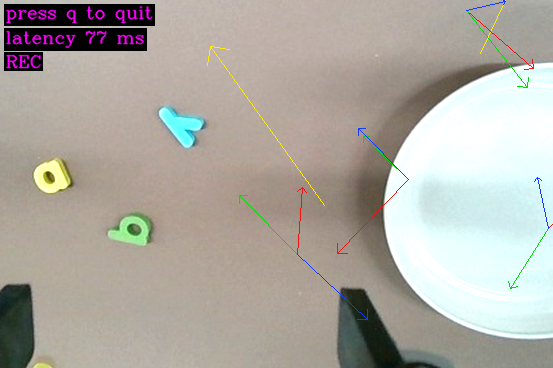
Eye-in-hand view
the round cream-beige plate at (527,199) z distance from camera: 14 in
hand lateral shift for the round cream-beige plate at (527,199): 9 in to the right
